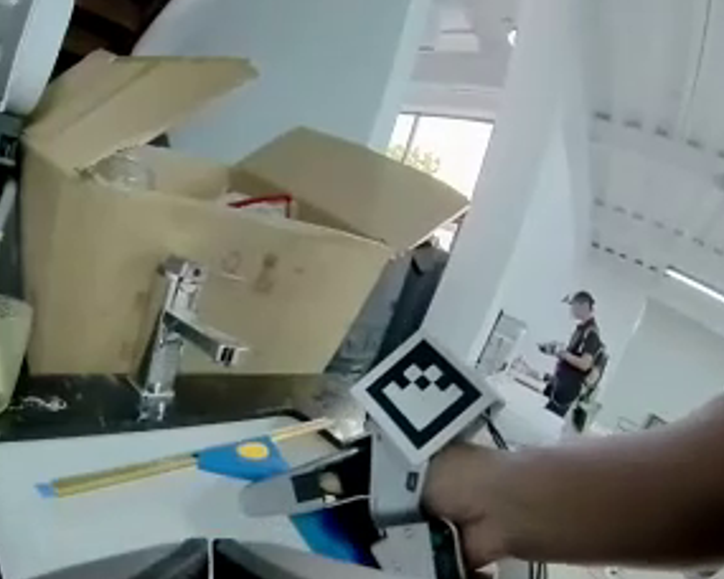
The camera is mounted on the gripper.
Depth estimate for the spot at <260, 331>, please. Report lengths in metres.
0.570 m.

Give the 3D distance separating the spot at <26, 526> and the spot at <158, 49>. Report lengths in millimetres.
2212 mm.

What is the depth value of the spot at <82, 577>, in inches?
2.0 in.

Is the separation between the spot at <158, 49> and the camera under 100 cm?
No.

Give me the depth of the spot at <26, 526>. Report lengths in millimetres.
151 mm.

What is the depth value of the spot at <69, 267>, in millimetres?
353 mm.

